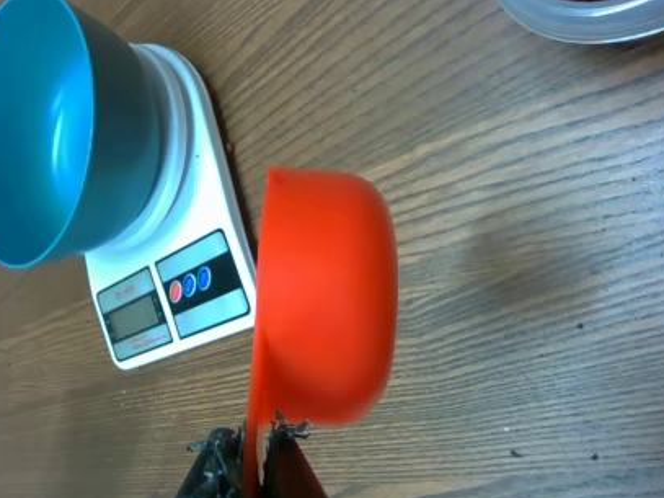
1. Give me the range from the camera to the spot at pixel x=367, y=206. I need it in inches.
About 4.6 inches from the camera.
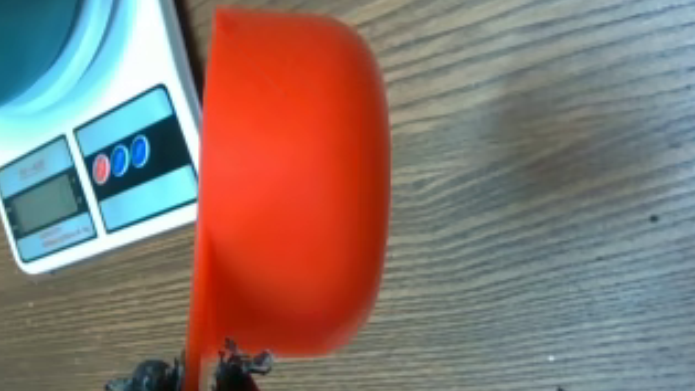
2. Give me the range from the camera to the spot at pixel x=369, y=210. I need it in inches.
About 4.3 inches from the camera.
